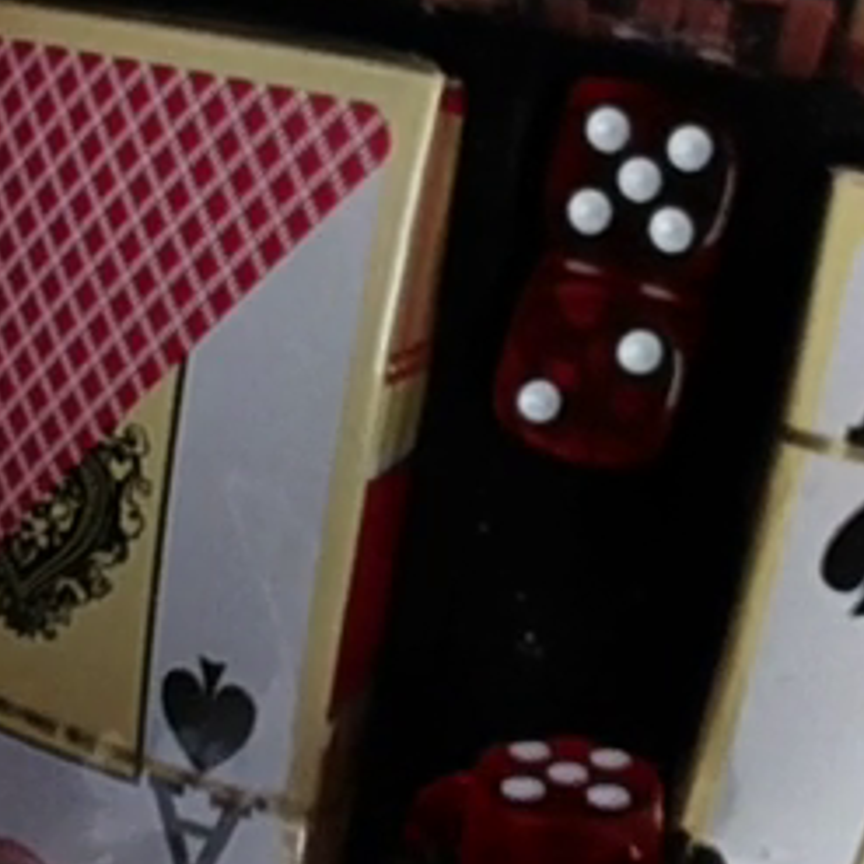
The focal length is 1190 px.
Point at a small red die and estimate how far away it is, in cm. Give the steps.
Location: (641, 183)
Opposite edges: (622, 266), (661, 92)
Size in the image = √((661 − 622)² + (266 − 92)²) = 178 px
Actual size ≈ 1.5 cm
Depth = focal length × actual size / size in the image = 1190 × 1.5 / 178 = 10.0 cm
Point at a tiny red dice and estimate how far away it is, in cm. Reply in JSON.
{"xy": [547, 823], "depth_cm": 8.6}
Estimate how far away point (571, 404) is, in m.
0.10
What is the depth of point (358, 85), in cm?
9.5
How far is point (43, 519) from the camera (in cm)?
10.4
